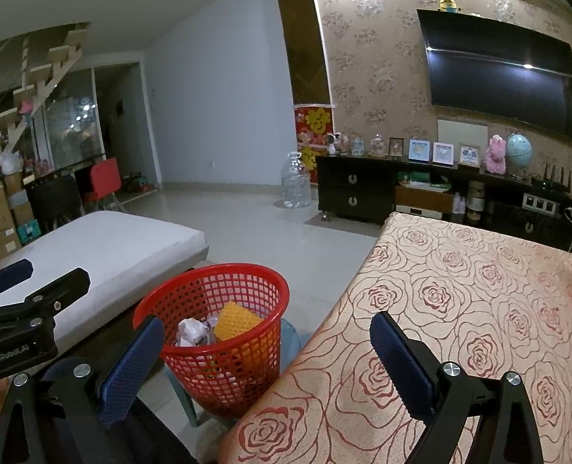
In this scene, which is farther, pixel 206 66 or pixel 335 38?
pixel 206 66

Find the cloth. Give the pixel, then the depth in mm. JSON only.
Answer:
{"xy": [457, 318], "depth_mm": 313}

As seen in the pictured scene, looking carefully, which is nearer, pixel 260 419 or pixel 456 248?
pixel 260 419

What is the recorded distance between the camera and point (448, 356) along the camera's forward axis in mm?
255

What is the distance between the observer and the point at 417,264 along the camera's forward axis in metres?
0.459

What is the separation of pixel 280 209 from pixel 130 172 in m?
3.336

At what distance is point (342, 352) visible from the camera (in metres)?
0.292

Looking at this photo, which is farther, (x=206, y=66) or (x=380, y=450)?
(x=206, y=66)

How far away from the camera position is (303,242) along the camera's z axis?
4.870 ft

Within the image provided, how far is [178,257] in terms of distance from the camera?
0.586 meters

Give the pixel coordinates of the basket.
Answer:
[223,334]

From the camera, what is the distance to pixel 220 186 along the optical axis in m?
2.774

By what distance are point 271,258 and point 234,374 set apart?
1.091 meters

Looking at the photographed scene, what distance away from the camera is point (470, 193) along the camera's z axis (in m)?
1.248

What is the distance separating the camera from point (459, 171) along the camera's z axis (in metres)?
1.113

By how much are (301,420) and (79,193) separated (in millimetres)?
2423

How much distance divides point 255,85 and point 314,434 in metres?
2.428

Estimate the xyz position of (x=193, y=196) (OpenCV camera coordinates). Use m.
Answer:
(-1.010, -0.401, 2.711)

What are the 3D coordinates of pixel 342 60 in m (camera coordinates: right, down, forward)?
(0.442, -1.278, 1.581)
